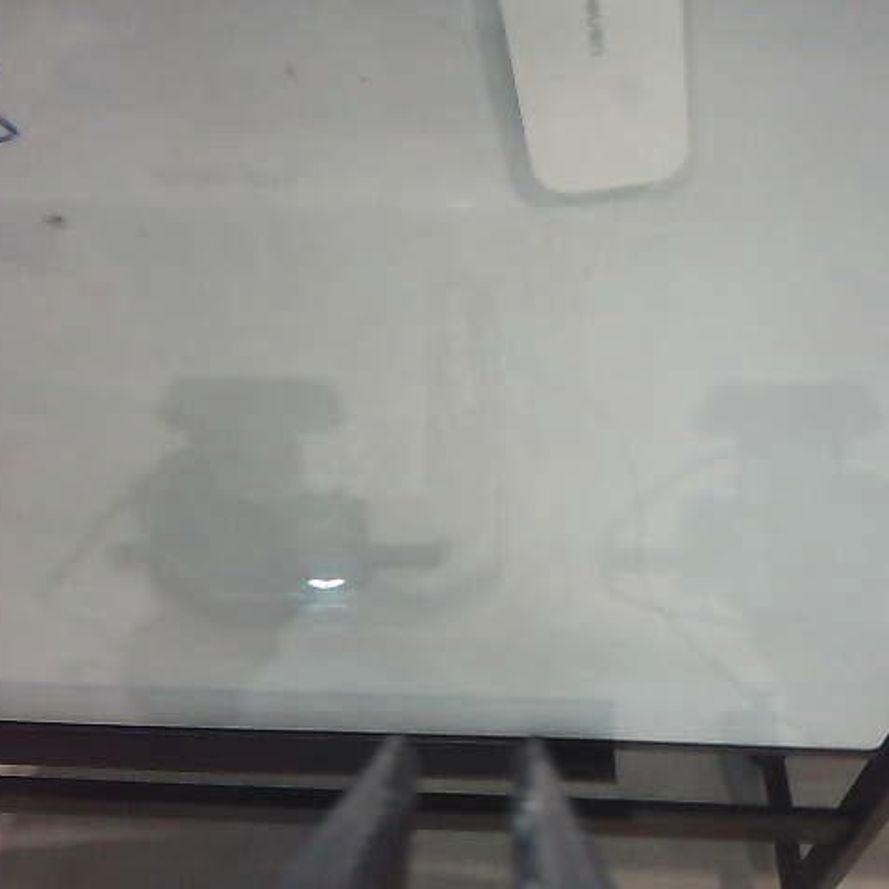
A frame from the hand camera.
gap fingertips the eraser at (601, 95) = 295 millimeters.
